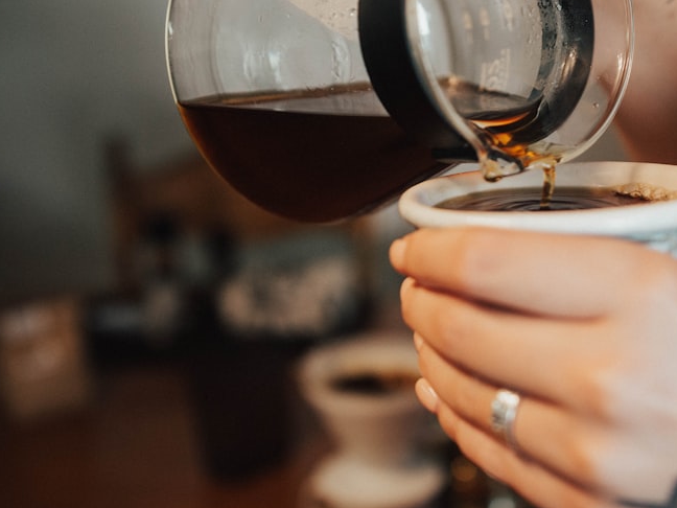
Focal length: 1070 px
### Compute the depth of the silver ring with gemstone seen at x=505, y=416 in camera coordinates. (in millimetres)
It's 310 millimetres away.

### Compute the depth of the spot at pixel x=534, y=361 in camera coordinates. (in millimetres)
It's 295 millimetres away.

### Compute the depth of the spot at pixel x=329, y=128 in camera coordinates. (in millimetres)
It's 388 millimetres away.

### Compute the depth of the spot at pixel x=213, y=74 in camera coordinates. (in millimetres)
It's 395 millimetres away.

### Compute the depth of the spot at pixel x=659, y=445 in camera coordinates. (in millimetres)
It's 293 millimetres away.

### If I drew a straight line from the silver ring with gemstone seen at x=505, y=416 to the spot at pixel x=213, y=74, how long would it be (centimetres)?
Roughly 17.3 centimetres in a straight line.

